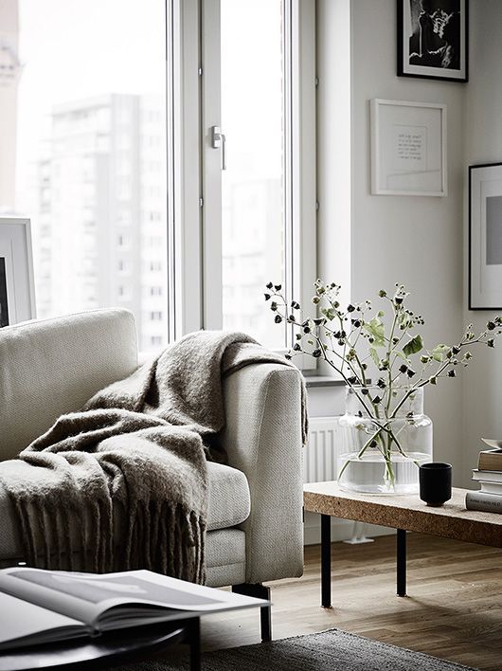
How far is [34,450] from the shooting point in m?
3.02

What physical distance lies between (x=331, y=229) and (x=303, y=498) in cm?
160

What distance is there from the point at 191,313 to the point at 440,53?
1585 millimetres

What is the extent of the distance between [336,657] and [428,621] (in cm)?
52

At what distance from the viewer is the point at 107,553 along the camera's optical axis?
2602 mm

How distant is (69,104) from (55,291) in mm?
685

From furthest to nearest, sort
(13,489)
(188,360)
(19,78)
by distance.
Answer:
(19,78), (188,360), (13,489)

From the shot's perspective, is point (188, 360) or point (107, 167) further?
point (107, 167)

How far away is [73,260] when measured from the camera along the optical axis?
159 inches

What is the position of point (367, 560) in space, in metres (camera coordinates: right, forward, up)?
(0.43, 4.09, -0.84)

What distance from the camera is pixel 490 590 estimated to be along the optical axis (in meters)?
3.58

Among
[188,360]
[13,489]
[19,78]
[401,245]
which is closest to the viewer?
[13,489]

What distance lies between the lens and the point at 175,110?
13.9 feet

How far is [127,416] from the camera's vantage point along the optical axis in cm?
300

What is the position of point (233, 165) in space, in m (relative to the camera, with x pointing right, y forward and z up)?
(-0.07, 4.42, 0.69)

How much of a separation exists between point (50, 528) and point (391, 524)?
3.09ft

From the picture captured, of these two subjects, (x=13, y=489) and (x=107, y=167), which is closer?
(x=13, y=489)

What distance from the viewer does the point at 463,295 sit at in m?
4.80

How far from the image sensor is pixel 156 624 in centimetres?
161

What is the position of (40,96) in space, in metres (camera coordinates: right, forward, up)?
(-0.76, 3.95, 0.86)

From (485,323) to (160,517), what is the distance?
239 cm

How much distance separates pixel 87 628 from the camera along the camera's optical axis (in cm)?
151
